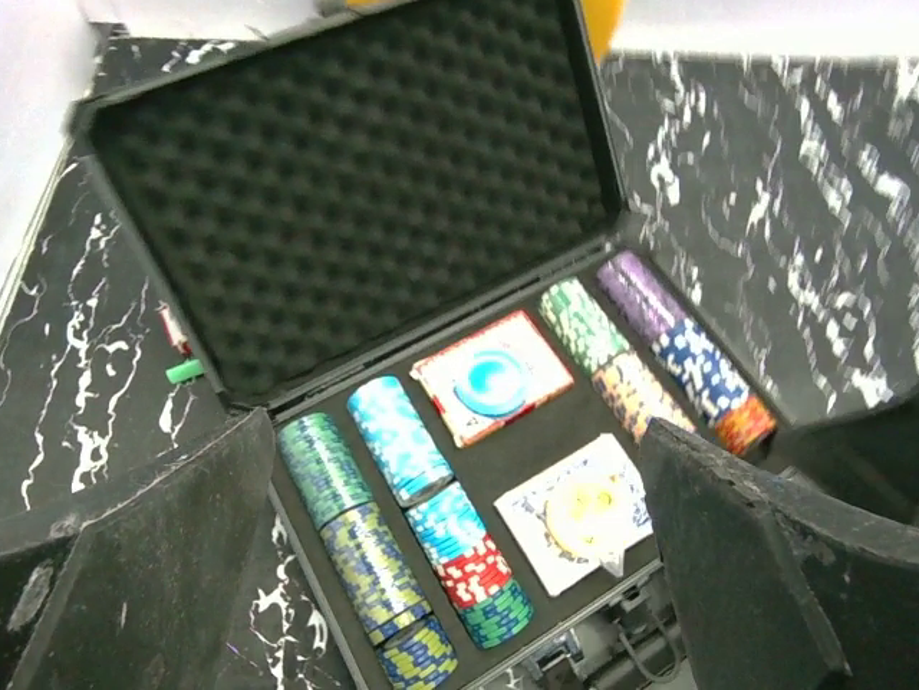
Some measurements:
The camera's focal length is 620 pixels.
Left or right of the claw is the blue disc at 493,387?
Answer:
right
Are my finger tips less than 20 inches off from the yellow disc at 589,509? Return a boolean.
Answer:
true
How far to go forward till I'm level with the blue disc at 493,387 in inches? No need to be exact.
Answer:
7 inches
